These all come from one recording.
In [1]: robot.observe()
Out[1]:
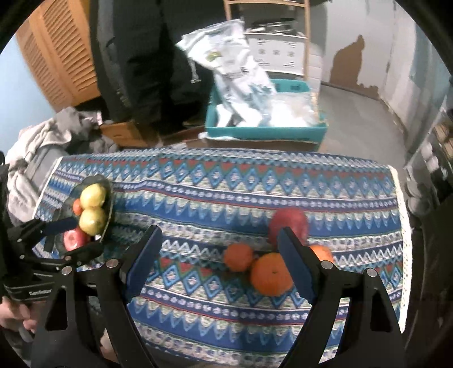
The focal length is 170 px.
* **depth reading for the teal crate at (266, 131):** 43.8 cm.
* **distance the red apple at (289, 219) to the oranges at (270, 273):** 8.1 cm.
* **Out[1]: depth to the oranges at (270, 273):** 20.6 cm.
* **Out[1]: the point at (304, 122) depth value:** 43.4 cm.
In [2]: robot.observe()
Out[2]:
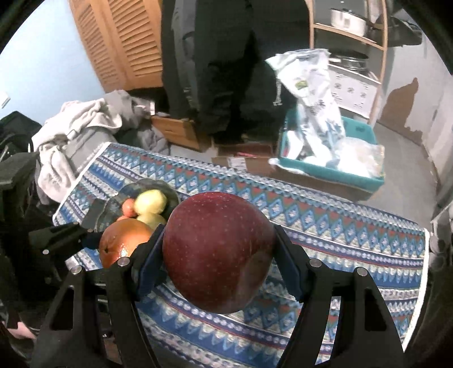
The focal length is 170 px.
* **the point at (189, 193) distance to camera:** 41.3 cm.
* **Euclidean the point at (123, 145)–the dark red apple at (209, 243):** 62.3 cm.
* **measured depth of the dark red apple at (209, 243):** 7.2 cm.
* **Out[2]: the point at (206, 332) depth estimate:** 22.1 cm.
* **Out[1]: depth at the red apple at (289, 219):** 23.4 cm.
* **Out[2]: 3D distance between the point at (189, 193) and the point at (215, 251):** 34.9 cm.
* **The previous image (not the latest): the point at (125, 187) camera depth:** 38.6 cm.
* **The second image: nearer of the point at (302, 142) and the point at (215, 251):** The point at (215, 251).
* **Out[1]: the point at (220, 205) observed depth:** 32.4 cm.
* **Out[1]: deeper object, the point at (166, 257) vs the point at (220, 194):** The point at (220, 194).
